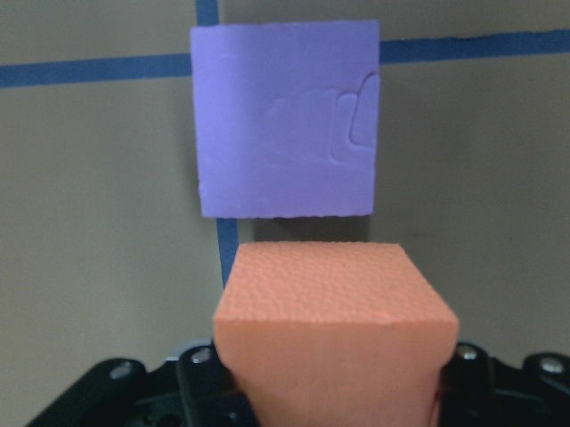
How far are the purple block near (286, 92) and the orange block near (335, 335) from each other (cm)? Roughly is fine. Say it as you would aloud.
Seven centimetres.
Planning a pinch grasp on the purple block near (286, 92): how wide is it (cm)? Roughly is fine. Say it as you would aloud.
Six centimetres.
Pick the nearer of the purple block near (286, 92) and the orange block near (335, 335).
The orange block.
